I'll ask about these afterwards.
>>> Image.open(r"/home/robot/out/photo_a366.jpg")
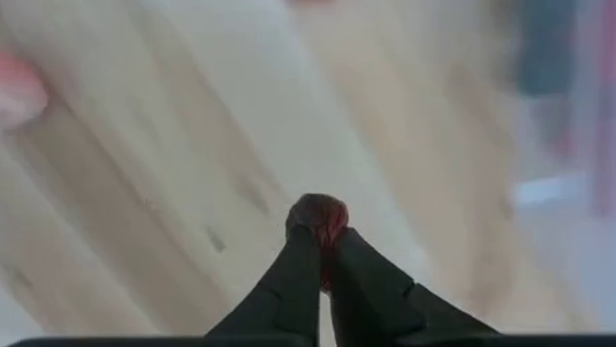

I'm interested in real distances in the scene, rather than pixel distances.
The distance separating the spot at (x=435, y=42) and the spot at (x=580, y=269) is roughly 0.15 m.
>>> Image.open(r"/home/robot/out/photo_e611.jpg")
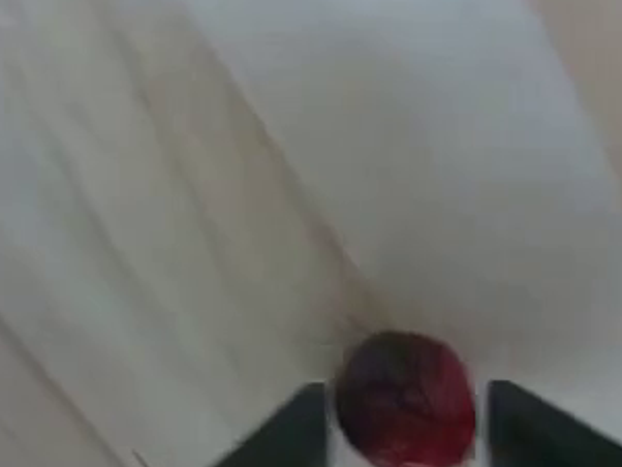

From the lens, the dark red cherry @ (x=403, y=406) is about 0.10 m away.
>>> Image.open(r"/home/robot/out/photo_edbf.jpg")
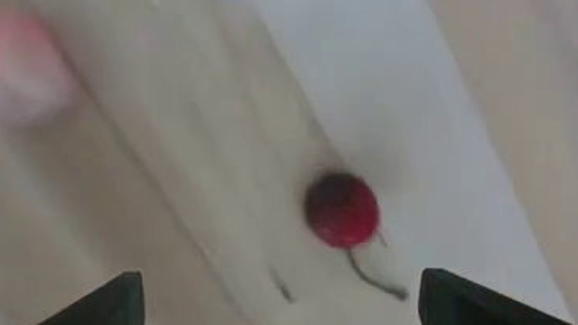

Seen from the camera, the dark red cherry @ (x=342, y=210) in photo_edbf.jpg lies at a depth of 0.15 m.
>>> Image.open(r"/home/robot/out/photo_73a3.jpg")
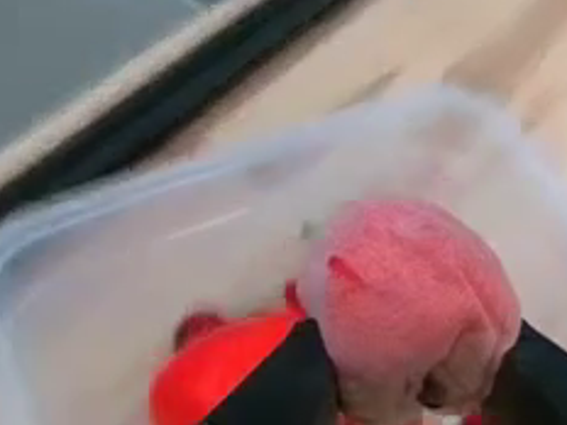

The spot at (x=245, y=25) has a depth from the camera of 0.37 m.
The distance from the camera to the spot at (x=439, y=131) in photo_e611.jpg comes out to 0.11 m.
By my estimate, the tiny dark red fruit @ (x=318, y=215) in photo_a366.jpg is 0.11 m from the camera.
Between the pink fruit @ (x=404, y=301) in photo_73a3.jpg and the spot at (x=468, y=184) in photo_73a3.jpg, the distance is 0.19 m.
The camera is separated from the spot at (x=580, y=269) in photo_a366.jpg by 0.24 m.
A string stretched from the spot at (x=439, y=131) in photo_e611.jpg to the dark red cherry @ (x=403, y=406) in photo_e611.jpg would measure 0.04 m.
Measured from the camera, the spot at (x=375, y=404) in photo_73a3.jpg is 0.09 m away.
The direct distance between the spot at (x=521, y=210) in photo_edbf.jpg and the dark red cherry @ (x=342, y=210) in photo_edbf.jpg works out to 0.07 m.
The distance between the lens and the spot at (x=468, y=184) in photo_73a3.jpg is 0.27 m.
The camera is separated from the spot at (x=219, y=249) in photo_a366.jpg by 0.20 m.
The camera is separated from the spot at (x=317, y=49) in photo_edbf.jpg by 0.16 m.
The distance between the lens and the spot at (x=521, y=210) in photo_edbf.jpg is 0.18 m.
